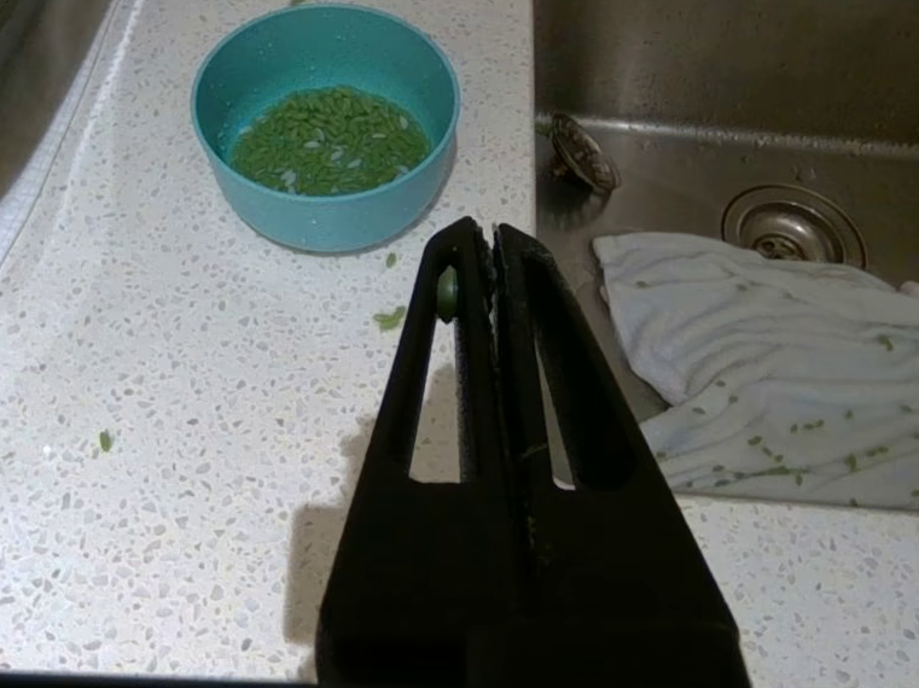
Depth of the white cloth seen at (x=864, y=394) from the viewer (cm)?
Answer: Maybe 49.2 cm.
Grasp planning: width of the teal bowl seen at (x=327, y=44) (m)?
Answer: I'd estimate 0.104 m.
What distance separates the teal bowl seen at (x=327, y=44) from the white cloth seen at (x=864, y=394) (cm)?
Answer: Straight line: 40.0 cm.
